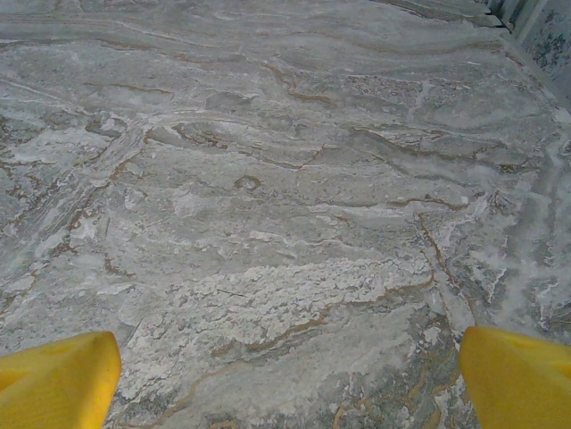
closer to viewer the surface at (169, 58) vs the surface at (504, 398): surface at (504, 398)
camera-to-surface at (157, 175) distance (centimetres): 20.0
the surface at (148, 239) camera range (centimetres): 17.5
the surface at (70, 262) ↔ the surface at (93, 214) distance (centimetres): 2.9
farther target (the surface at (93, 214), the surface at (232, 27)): surface at (232, 27)
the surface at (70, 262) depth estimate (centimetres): 16.5
